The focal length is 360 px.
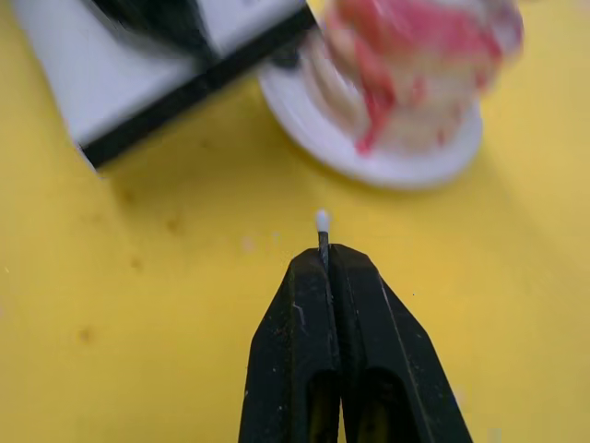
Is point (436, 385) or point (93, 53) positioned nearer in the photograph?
point (436, 385)

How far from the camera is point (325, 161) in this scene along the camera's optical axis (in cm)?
15.8

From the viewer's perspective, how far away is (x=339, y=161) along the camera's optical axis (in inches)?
6.19

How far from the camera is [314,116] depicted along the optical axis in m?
0.164

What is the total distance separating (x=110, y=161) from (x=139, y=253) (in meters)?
0.036

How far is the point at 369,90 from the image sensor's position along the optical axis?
14.5cm

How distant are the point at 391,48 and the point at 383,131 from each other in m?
0.036

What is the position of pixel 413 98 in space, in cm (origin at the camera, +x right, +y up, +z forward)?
(4.5, 4.9, 13.9)

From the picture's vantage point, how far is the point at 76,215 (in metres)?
0.136

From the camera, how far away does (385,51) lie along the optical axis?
5.11 inches

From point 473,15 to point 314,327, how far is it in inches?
4.82

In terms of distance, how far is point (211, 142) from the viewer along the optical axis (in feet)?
0.528

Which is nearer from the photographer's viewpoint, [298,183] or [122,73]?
[122,73]

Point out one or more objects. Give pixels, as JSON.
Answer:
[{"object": "match", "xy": [321, 225]}]

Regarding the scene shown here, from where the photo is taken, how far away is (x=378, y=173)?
0.159 meters

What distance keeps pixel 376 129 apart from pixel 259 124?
55 millimetres

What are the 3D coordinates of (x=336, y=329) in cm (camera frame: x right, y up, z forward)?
(0.7, -1.9, 6.7)
